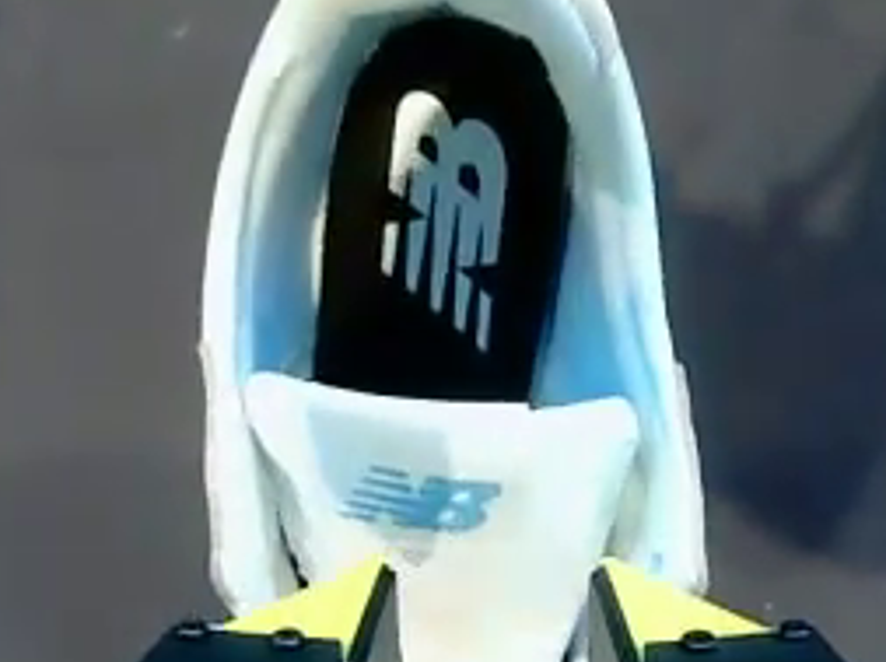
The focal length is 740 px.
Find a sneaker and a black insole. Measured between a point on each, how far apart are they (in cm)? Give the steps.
Sneaker: at (435, 345), depth ≈ 17.8 cm
Black insole: at (453, 159), depth ≈ 17.0 cm
Offset in the image plane ≈ 4.4 cm
Depth offset = 17.8 − 17.0 = 0.8 cm
Distance = √(offset in the image plane² + depth offset²) = √(4.4² + 0.8²) = 4.5 cm
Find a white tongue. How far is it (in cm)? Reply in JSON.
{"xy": [492, 499], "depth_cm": 11.7}
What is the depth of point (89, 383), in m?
0.216
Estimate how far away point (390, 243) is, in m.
0.174
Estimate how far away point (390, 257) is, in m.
0.175
